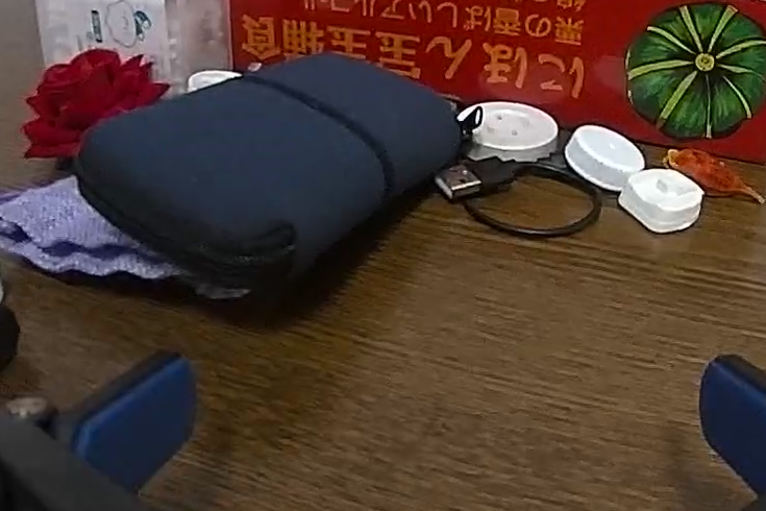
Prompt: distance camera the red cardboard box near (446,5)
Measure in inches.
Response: 12.1in

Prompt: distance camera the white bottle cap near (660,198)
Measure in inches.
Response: 10.3in

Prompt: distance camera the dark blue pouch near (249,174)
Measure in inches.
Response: 7.5in

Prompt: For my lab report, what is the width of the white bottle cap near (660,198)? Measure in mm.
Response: 27mm

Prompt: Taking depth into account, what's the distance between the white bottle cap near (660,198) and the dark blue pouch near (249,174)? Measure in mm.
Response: 143mm

